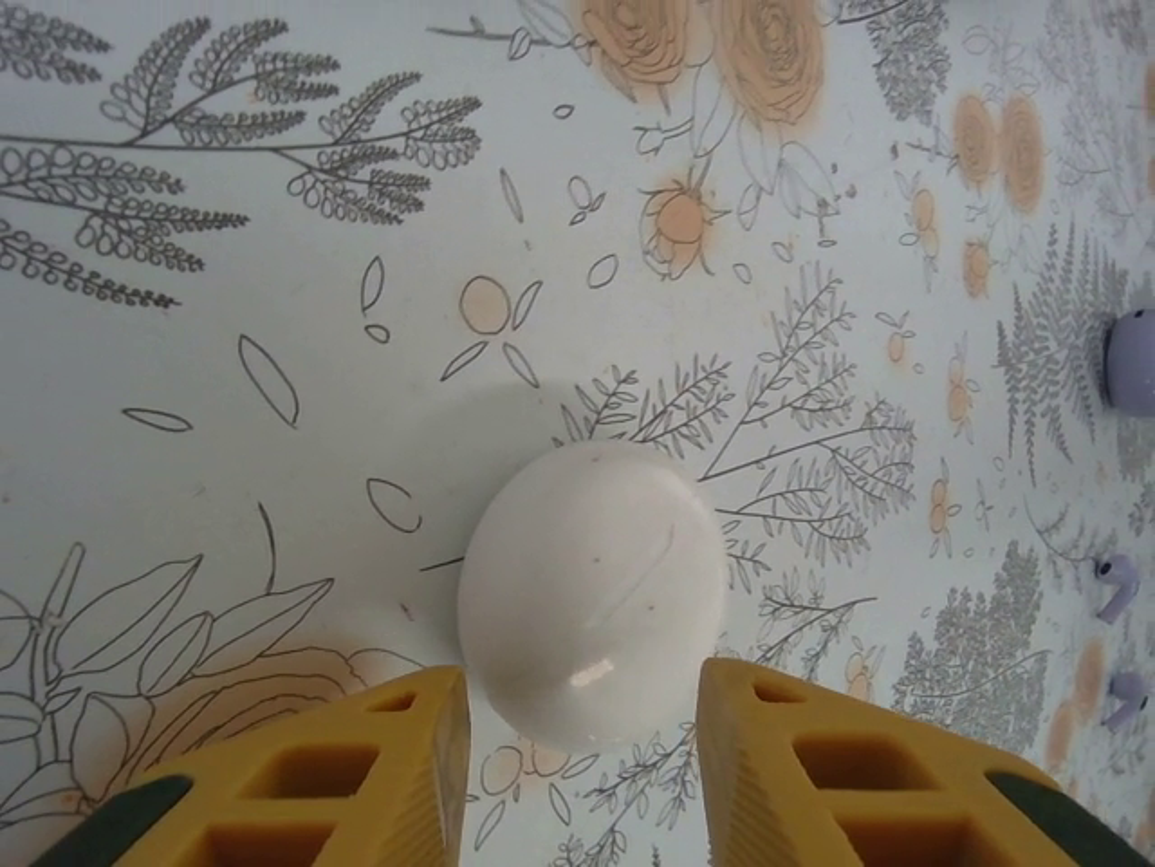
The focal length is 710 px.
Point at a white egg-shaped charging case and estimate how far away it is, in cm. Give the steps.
Position in the image: (594, 587)
Edge pixels: (563, 752), (619, 441)
Apparent size = √((619 - 563)² + (752 - 441)²) = 316 px
True size ≈ 4.8 cm
Depth = focal length · true size / apparent size = 710 · 4.8 / 316 = 10.8 cm
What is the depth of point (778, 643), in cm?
16.7
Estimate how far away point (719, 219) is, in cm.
14.7
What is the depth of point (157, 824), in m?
0.057
